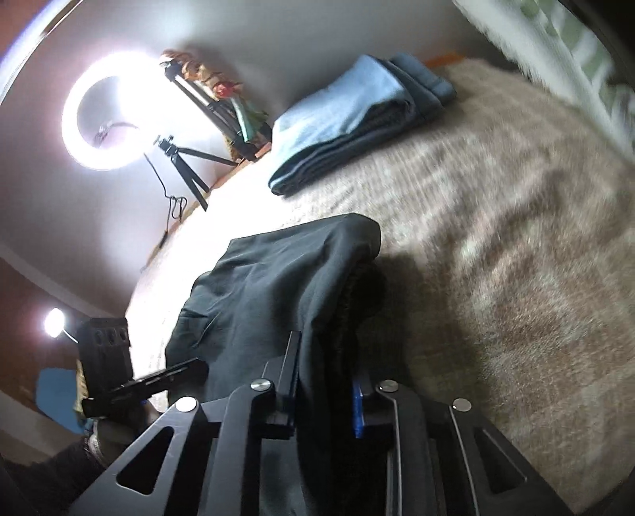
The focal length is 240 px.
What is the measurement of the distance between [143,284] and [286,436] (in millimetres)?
773

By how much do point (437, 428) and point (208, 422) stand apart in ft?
0.24

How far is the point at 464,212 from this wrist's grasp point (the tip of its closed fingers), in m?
0.13

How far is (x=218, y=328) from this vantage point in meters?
0.21

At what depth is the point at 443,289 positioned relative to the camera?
136 millimetres

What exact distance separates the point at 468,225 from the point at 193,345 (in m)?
0.27

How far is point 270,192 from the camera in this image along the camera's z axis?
1.112ft

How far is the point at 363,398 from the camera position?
73 millimetres

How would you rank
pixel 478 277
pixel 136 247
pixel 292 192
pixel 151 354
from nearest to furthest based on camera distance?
pixel 478 277, pixel 292 192, pixel 151 354, pixel 136 247

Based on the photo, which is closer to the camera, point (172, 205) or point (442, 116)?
point (442, 116)

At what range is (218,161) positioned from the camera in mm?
522

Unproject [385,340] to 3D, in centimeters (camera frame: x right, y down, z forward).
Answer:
(4.0, 4.1, 14.3)

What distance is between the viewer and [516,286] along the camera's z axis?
0.352 feet

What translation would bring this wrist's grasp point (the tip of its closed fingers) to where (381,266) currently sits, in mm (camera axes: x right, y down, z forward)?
(43, -41, 42)

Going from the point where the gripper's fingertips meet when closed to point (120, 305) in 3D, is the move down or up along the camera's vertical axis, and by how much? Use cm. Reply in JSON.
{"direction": "down", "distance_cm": 17.7}

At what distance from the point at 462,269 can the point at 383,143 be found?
0.18 metres

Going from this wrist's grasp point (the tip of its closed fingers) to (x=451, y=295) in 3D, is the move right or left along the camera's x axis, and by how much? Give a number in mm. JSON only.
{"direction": "right", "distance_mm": 77}

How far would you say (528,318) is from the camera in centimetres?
9.6

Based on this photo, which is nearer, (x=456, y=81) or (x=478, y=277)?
(x=478, y=277)

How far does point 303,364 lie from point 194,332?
181 millimetres

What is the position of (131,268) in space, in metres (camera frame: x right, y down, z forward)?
(-0.843, -0.018, 0.862)

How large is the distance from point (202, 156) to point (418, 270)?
1.826 ft

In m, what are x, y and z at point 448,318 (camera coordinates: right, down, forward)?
(0.074, 0.026, 0.126)

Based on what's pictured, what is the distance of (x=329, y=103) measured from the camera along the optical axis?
0.32 metres

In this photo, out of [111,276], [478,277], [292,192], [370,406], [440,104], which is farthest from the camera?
[111,276]

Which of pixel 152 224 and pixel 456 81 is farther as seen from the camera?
pixel 152 224

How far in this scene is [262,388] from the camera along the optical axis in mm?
74
